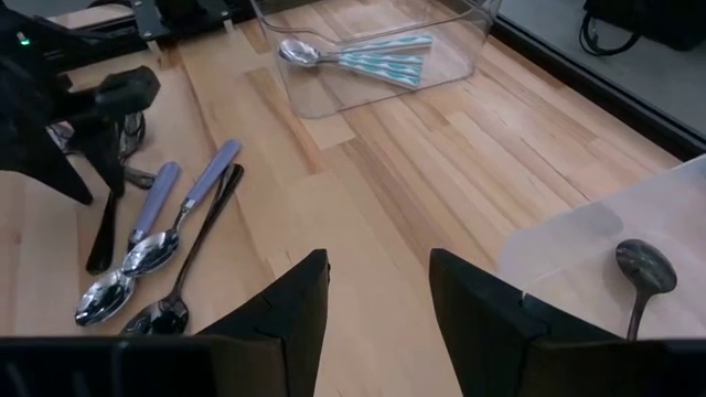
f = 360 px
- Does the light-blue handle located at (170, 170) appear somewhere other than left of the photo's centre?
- no
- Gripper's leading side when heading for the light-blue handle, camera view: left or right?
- left
